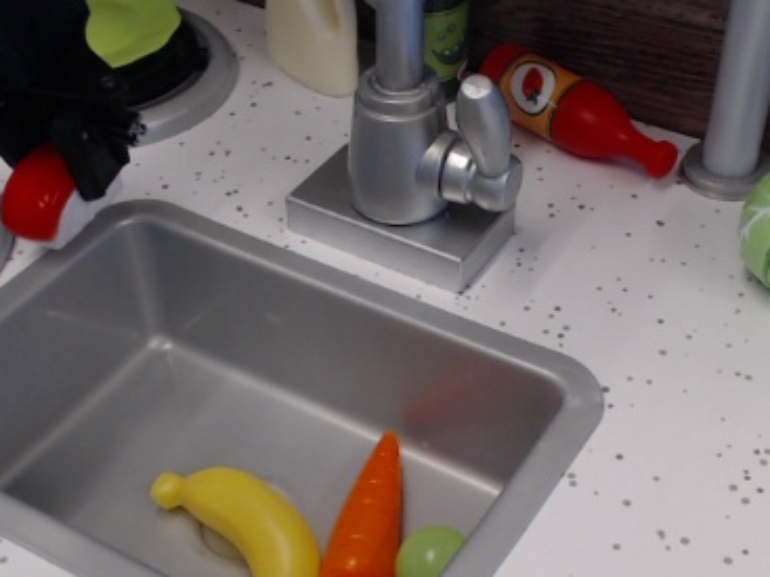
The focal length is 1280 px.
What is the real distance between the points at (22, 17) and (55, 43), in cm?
2.4
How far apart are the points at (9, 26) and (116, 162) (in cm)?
8.7
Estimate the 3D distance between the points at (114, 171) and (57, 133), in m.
0.04
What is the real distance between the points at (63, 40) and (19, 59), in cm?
2.7
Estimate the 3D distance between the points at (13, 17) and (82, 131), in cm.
5.0
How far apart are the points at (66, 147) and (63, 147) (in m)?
0.001
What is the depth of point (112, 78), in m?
0.50
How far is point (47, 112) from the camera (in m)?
0.52
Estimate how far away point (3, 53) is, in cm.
48.6
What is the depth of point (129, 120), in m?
0.51
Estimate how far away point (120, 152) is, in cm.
55.2
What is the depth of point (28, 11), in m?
0.48
